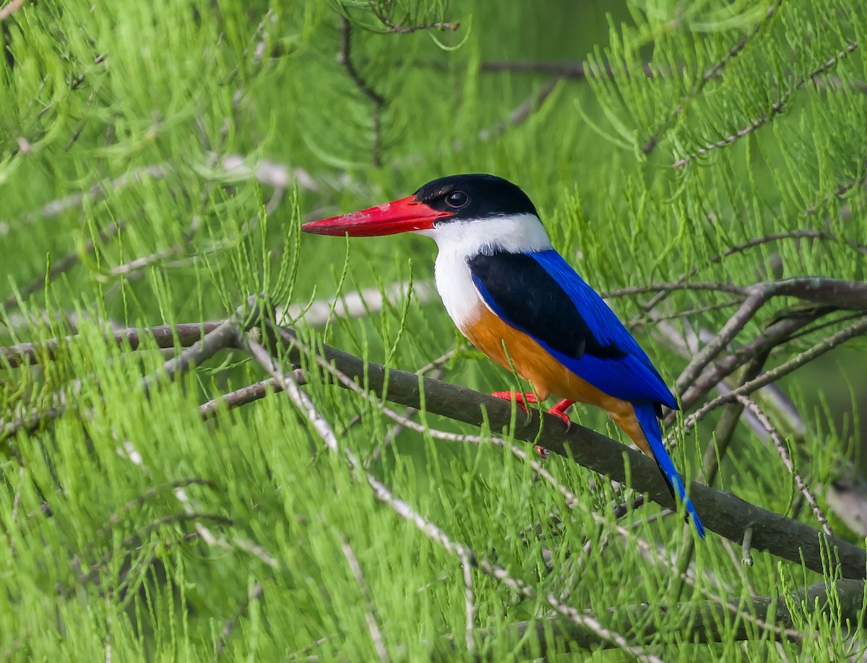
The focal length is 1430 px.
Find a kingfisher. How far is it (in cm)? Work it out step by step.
Location: (527, 305)
Edge pixels: (412, 194), (701, 523)
Apparent span = √((701 - 412)² + (523 - 194)²) = 438 px
True span ≈ 22.5 cm
Depth = focal length × true span / apparent span = 1430 × 22.5 / 438 = 73.5 cm
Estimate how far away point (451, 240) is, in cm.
76.9
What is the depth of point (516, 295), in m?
0.728
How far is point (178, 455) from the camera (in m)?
0.482
